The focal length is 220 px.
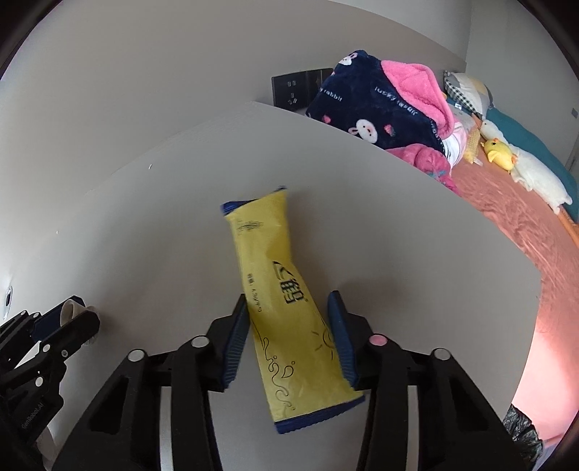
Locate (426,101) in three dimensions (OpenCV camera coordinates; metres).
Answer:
(0.242, -0.252, 0.277)

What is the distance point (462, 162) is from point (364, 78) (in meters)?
0.707

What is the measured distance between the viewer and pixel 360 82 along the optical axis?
30.4 cm

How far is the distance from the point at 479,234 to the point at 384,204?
10.0 centimetres

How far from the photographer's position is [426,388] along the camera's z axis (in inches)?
2.17

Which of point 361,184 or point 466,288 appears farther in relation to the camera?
point 361,184

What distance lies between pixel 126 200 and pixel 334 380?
0.846 ft

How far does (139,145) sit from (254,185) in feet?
0.721

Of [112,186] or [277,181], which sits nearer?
[277,181]

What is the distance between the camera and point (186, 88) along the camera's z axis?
0.800ft

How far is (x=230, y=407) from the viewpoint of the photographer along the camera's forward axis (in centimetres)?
9.4

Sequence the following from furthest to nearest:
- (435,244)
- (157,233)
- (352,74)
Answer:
(352,74) → (157,233) → (435,244)

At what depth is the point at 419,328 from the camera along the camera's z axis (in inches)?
4.46

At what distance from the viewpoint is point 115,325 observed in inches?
4.72

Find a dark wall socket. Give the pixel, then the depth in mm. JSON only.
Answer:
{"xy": [300, 87], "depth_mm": 370}

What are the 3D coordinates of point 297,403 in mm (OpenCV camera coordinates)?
(4, 76, 87)

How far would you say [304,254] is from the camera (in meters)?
0.148

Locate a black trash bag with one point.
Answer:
[521,431]

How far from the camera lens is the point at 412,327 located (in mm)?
114

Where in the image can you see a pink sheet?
(525, 232)
